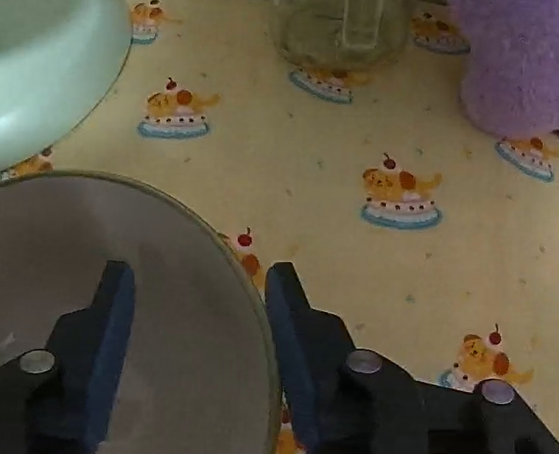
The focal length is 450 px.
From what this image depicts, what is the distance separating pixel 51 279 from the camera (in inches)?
5.49

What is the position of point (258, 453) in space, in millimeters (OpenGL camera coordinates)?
(-3, -53, -97)

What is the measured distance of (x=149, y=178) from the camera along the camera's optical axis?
0.657 ft

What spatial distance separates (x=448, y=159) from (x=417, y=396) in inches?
6.11

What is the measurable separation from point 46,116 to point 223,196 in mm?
102

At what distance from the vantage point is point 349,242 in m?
0.190

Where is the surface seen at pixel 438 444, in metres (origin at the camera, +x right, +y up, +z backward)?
(0.032, -0.042, -0.076)

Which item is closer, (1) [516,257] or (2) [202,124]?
(1) [516,257]

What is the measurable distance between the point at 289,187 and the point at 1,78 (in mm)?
164

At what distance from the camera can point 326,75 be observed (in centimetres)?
22.6

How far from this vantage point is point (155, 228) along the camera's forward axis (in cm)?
12.5

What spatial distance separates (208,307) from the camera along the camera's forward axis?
0.399ft

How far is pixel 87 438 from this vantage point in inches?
2.57

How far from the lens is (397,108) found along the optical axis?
0.718 ft

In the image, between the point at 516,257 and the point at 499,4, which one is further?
the point at 516,257

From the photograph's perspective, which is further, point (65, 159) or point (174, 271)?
point (65, 159)

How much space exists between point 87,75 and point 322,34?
12.4 centimetres
